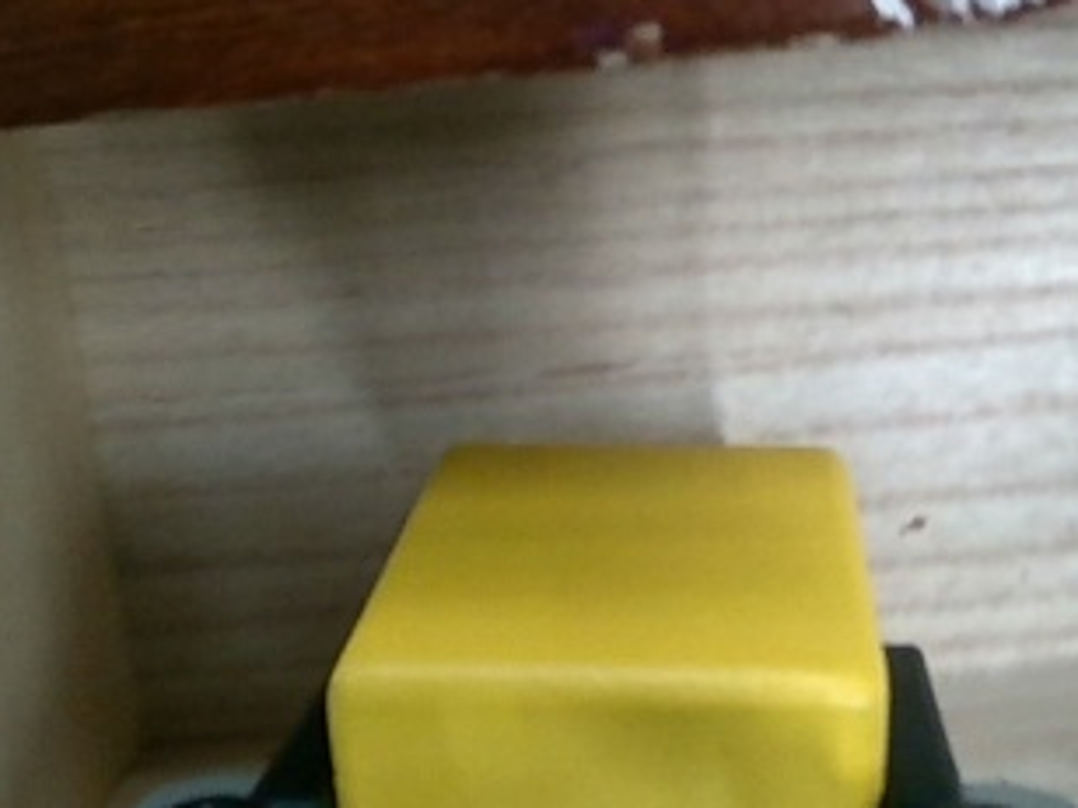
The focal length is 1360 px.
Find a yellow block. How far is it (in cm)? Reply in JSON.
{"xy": [610, 683], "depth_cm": 12.4}
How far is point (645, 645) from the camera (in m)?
0.129
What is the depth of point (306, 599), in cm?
21.4
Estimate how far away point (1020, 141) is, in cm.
20.5
